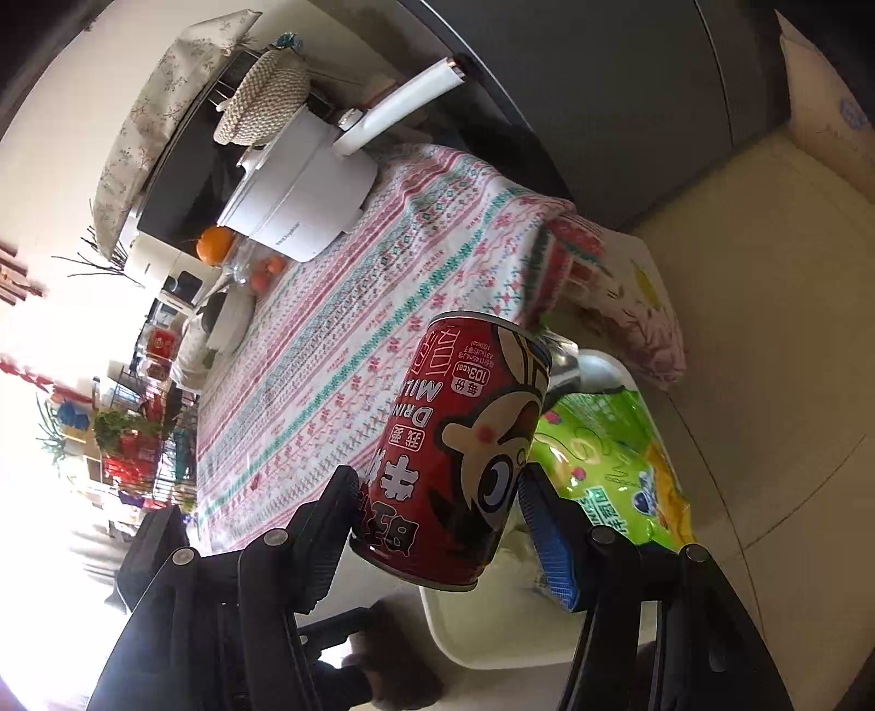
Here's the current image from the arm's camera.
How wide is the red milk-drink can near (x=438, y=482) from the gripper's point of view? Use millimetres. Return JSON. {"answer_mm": 45}
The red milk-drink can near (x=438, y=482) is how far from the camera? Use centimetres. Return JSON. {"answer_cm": 9.2}
